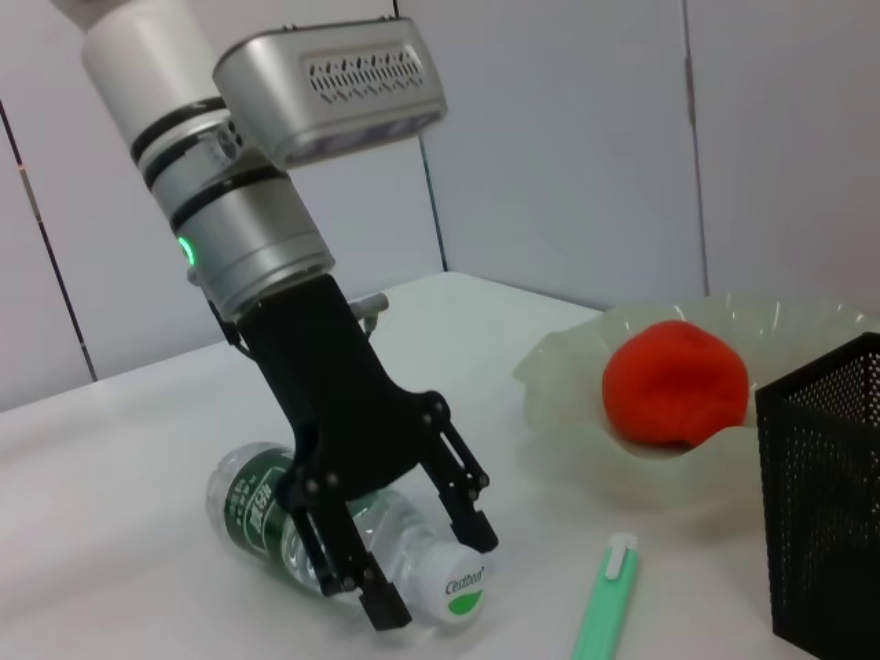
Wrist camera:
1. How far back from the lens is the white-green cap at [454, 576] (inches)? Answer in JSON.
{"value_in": 13.9}
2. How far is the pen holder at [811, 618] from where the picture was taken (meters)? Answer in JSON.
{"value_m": 0.316}
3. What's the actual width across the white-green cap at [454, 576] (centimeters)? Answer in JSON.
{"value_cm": 3.0}
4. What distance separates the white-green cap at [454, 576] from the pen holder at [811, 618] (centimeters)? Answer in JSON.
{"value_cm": 13.9}
